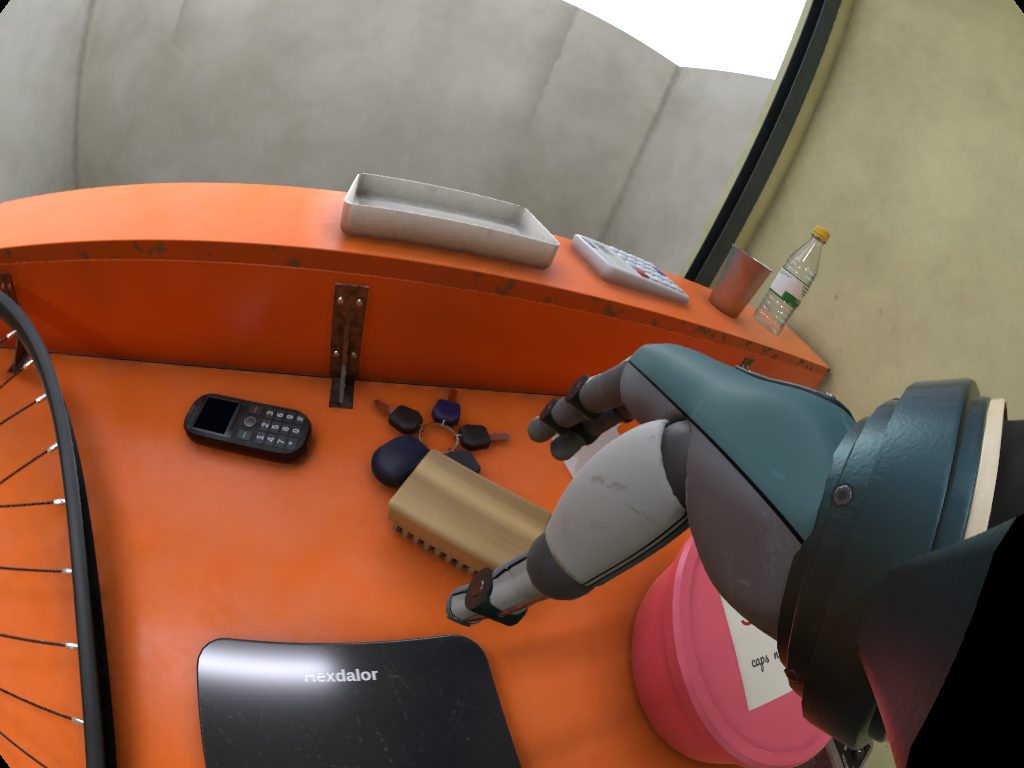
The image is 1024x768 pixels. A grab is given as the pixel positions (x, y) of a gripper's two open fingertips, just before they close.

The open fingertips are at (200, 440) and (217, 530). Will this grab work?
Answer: No

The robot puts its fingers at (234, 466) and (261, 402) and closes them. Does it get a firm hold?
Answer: Yes

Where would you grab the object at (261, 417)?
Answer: [[235, 476], [255, 394]]

